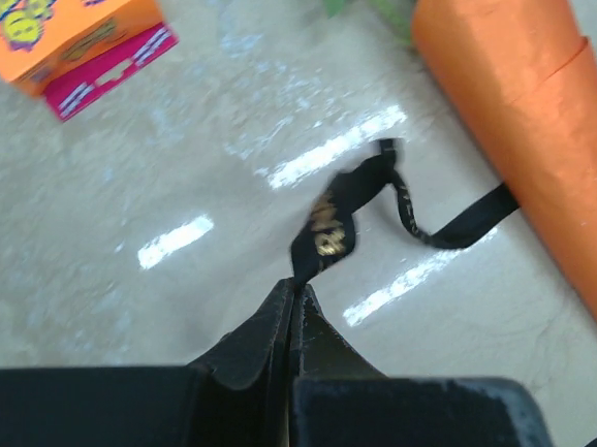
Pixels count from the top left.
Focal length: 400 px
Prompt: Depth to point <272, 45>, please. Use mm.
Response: 298

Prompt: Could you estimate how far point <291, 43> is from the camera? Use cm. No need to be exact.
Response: 30

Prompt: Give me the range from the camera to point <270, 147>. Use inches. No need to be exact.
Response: 12

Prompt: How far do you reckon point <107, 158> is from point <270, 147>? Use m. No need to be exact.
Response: 0.11

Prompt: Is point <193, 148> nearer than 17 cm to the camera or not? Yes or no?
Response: No

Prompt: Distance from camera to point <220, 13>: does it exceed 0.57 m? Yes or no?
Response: No

